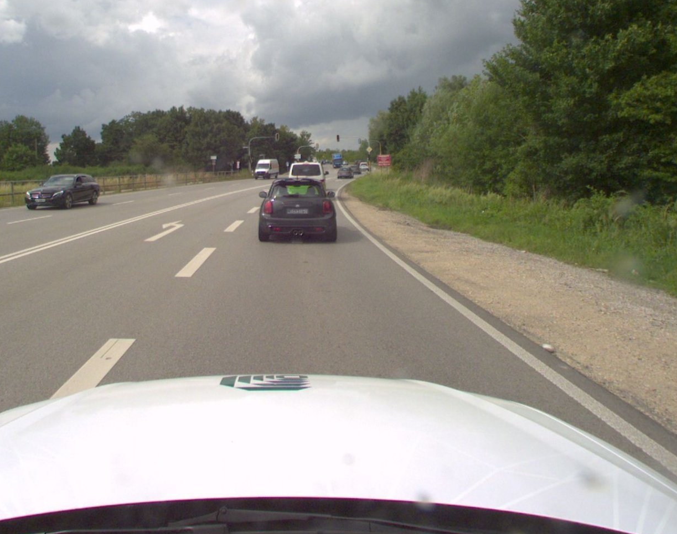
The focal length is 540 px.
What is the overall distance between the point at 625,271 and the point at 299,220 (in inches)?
229

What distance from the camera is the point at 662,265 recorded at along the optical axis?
9.89m

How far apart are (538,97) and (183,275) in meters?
13.8

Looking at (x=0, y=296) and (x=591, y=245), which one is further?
(x=591, y=245)

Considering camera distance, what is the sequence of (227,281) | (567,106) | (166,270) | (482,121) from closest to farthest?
(227,281) → (166,270) → (567,106) → (482,121)

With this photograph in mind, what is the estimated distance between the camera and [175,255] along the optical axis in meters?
9.81

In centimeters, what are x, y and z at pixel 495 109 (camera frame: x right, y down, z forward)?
(738, -757, 2642)

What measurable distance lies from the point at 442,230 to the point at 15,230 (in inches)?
472

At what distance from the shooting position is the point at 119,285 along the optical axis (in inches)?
281

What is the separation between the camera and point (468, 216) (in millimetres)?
17356

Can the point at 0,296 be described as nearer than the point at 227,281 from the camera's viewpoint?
Yes

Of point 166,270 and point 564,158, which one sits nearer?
point 166,270

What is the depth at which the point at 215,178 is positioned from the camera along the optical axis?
209 ft

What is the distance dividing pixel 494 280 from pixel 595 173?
34.5 ft

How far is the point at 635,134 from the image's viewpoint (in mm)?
16374

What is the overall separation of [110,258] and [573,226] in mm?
10553

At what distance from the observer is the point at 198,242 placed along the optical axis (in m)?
11.6

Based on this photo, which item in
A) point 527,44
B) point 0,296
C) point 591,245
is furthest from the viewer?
point 527,44

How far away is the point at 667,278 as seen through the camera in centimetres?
941

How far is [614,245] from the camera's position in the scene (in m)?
11.0

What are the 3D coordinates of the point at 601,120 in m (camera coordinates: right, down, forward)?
(8.29, -4.75, 18.21)

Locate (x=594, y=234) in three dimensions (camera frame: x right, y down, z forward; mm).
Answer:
(5149, -755, 12091)

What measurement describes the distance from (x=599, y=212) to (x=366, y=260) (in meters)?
6.43
